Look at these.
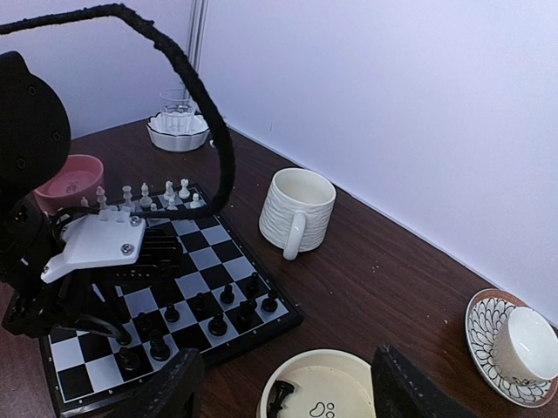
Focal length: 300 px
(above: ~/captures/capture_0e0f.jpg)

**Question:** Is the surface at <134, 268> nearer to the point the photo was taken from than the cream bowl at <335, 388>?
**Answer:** yes

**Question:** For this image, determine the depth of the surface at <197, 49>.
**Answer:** It's about 73.3 centimeters away.

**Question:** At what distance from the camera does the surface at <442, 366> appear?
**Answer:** Close to 30.2 centimeters.

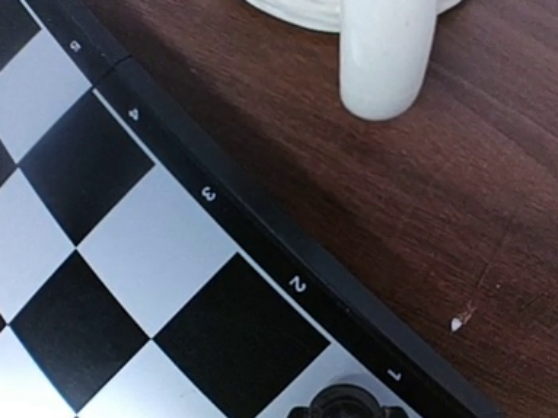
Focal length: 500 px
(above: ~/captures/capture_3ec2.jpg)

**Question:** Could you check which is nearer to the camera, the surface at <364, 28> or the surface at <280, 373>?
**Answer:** The surface at <364, 28>, I think.

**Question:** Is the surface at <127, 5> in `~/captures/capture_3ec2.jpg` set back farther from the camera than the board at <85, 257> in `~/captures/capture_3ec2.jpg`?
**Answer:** yes

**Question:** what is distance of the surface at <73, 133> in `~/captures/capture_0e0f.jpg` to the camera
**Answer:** 57.6 centimeters.

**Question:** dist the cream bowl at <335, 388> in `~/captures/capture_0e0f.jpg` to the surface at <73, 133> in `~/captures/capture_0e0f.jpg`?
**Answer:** Estimated: 73.9 centimeters.

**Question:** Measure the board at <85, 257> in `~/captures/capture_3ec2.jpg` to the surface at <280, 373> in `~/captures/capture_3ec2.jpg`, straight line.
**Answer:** I get 5.9 centimeters.

